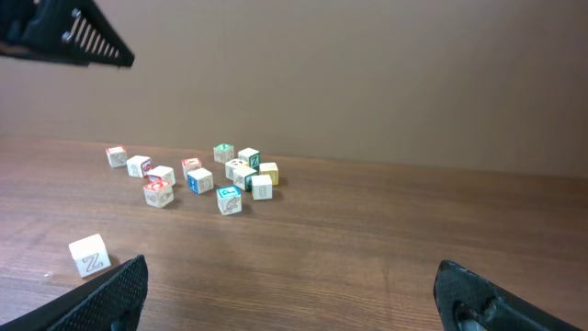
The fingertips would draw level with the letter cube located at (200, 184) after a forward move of 35.3 centimeters.
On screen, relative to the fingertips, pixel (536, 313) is lower.
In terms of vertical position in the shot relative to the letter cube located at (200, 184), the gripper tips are further down.
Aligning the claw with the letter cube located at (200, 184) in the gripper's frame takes 14.9 centimeters left and 15.8 centimeters down.
